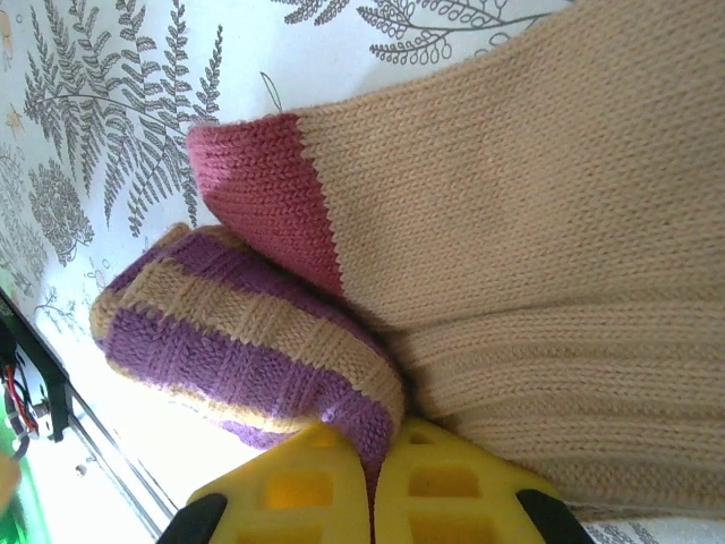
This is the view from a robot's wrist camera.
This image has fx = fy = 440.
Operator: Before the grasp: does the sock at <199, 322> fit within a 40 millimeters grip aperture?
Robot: Yes
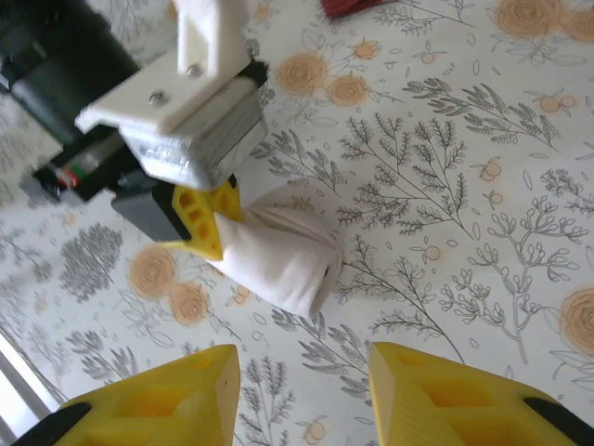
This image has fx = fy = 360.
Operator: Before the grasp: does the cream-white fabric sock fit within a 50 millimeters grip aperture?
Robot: No
